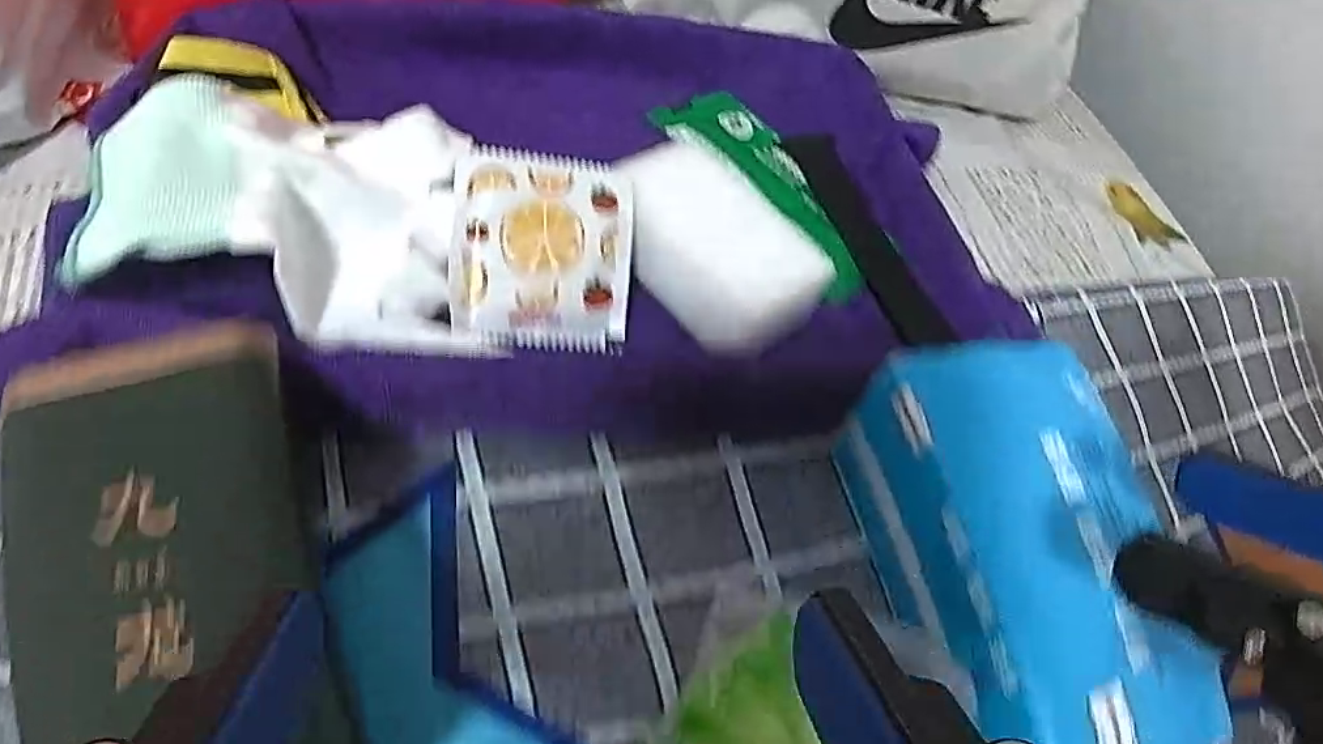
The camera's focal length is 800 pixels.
- If objects are stored in an array ordered by image column, with index 0 at the left, which gets the last index: the blurred green-and-white plastic packet at <766, 739> or the small fruit-print sachet at <539, 247>?
- the blurred green-and-white plastic packet
- If the two objects were actually the same size, which would look bigger in the image, the white foam block at <735, 239> or the blurred green-and-white plastic packet at <766, 739>?
- the blurred green-and-white plastic packet
- Reading the image from right to left, which do you come to first, the small fruit-print sachet at <539, 247> or the blurred green-and-white plastic packet at <766, 739>?
- the blurred green-and-white plastic packet
- If the dark green book and the white foam block at <735, 239> were accidentally swapped, on which side of the dark green book would the white foam block at <735, 239> then be, left or right?
- left
